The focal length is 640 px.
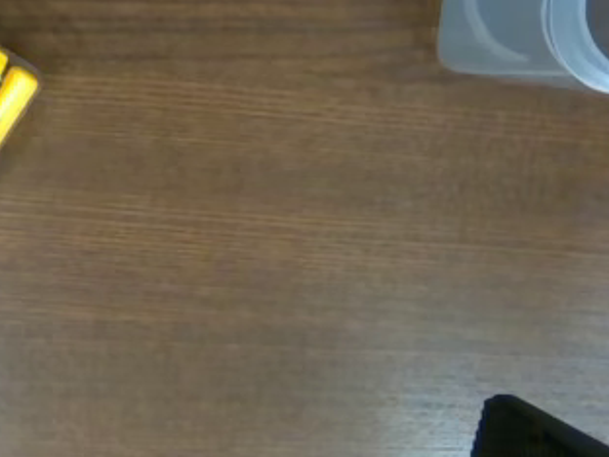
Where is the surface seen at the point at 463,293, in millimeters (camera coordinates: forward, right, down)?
(275, 62, 26)

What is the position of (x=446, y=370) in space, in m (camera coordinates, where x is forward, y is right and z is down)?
(0.279, 0.056, 0.058)

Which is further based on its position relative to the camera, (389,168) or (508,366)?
(508,366)

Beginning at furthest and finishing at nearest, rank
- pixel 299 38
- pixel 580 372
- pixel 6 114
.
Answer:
1. pixel 580 372
2. pixel 299 38
3. pixel 6 114

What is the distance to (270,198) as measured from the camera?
0.252 meters

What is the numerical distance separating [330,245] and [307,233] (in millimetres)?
11

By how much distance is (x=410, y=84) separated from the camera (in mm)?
256

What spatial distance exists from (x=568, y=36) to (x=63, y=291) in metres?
0.189

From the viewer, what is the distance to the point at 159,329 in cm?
25.1

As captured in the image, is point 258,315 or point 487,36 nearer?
point 487,36

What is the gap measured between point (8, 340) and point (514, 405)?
20.7cm

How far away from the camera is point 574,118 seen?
27.2 cm

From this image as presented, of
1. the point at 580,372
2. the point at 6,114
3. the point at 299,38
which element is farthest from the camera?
the point at 580,372

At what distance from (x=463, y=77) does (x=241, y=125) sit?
3.47 inches

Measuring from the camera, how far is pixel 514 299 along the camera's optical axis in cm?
28.0

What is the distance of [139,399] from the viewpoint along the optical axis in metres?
0.255

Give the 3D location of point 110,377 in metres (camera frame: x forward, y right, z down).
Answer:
(0.251, -0.079, 0.061)

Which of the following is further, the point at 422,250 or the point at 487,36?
the point at 422,250

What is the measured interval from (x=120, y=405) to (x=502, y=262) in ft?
0.544

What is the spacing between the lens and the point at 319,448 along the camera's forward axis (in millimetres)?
274

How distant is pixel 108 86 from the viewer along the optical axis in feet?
0.759

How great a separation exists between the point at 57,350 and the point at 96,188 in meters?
0.068

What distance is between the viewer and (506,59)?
0.212 metres
